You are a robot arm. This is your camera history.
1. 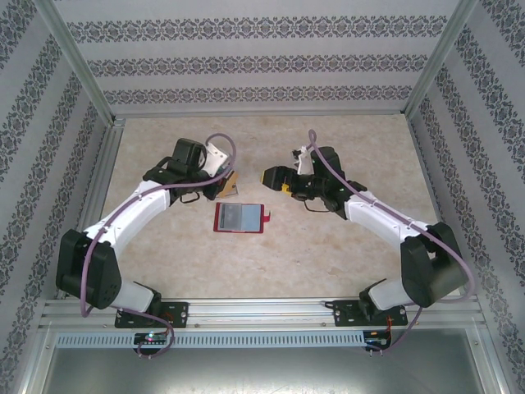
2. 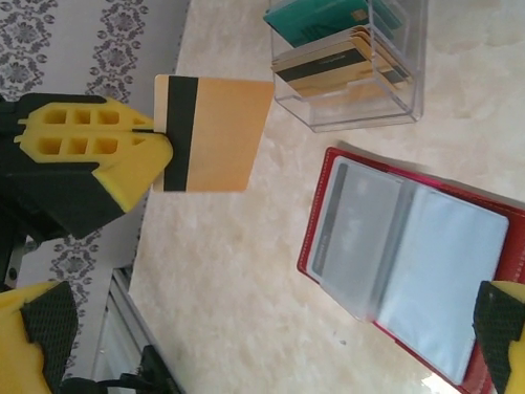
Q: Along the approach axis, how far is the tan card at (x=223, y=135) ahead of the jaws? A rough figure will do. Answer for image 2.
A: 0.12m
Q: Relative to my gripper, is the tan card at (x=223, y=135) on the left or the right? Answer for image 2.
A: left
